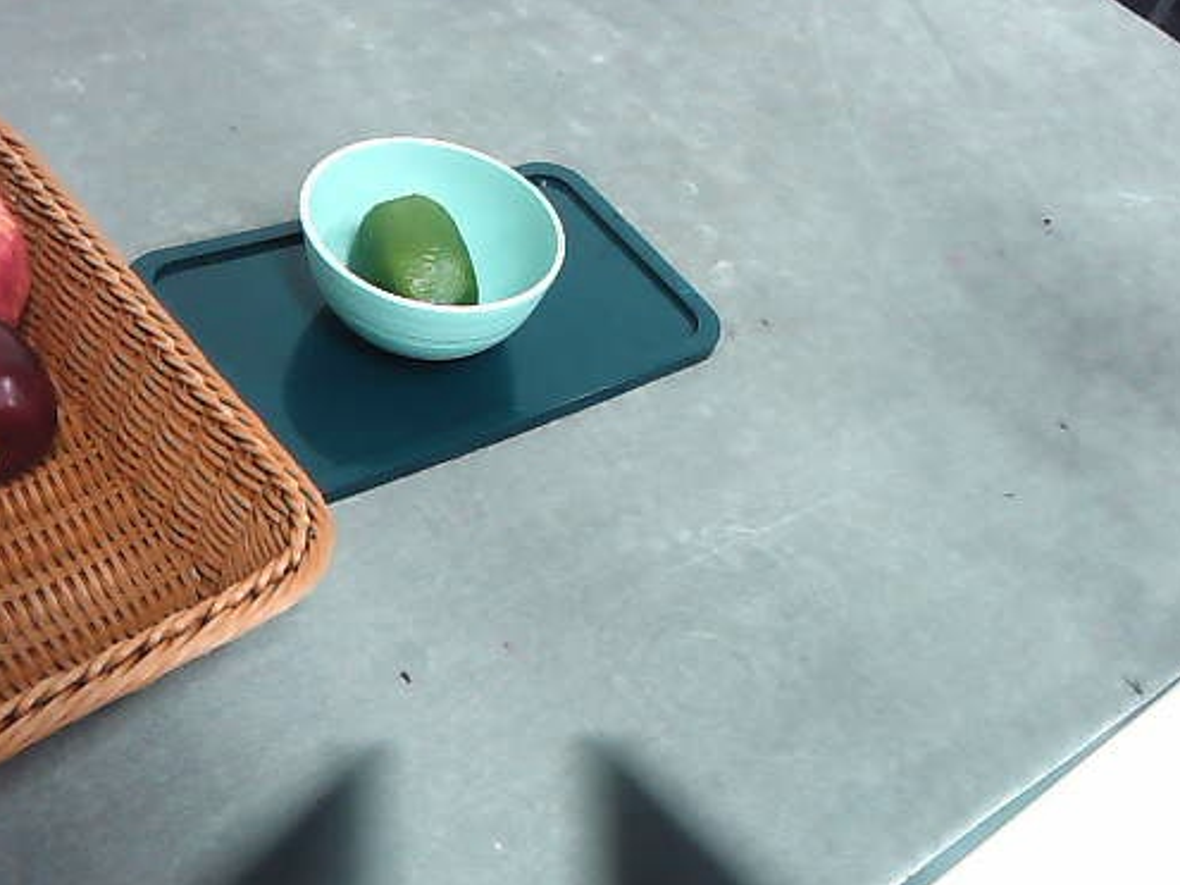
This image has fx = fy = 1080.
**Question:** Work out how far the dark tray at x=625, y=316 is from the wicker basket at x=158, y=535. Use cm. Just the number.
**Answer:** 26.4

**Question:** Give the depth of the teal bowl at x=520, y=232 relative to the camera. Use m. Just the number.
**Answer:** 0.511

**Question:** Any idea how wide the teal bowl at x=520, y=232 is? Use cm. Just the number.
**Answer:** 11.7

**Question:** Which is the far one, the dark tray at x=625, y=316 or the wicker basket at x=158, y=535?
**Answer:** dark tray

